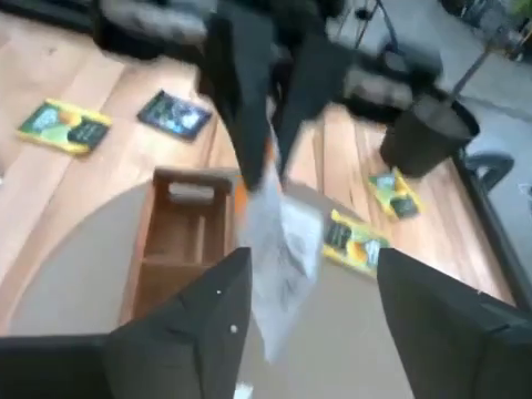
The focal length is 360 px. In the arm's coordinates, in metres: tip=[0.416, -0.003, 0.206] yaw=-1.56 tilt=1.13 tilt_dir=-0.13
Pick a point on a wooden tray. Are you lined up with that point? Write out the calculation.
Wooden tray: pixel (185, 228)
Spot straight below the gripper: (282, 318)
Gap right in the image ≈ -0.051 m
Gap up in the image ≈ 0.159 m
Image right, in the arm's axes = (cos(yaw), sin(yaw)) = (cos(-1.56), sin(-1.56)) = (0.011, -1.000)
Image up, in the arm's axes = (-sin(yaw), cos(yaw)) = (1.000, 0.011)
Move = gap right * image right + gap up * image up = -0.051 * (0.011, -1.000) + 0.159 * (1.000, 0.011) = (0.158, 0.053) m
New position = tip + move = (0.416, -0.003) + (0.158, 0.053) = (0.574, 0.050) m
Length of the move = sqrt(0.158^2 + 0.053^2) = 0.167 m
Lined up (within 0.02 m)? 0.167 >= 0.02, so no
